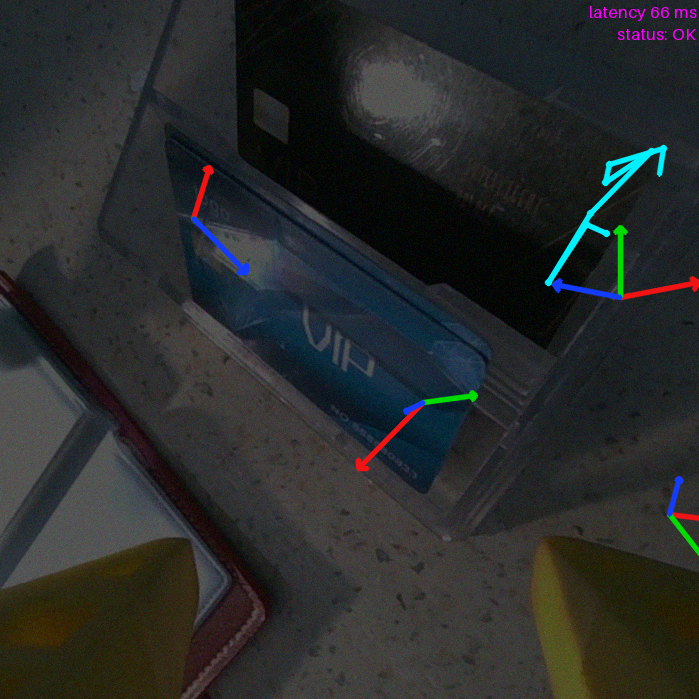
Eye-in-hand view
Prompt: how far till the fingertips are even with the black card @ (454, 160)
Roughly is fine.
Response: Around 4 cm forward.

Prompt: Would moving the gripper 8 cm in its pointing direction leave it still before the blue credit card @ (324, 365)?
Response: no

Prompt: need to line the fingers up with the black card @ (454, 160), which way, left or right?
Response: It's right for the black card @ (454, 160).

